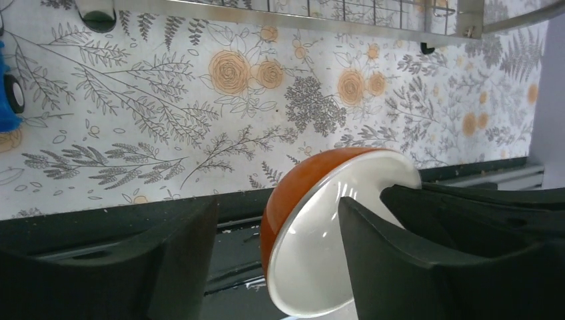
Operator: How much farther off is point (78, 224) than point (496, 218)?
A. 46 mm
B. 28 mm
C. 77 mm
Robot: C.
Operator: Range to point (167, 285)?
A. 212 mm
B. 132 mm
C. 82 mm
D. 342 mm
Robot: C.
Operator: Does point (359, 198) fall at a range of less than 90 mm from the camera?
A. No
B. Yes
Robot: A.
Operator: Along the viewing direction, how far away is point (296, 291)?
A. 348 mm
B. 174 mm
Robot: B.
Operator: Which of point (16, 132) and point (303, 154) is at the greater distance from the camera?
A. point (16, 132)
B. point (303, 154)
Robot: B.
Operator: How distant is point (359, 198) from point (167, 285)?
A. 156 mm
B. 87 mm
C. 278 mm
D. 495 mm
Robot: A.
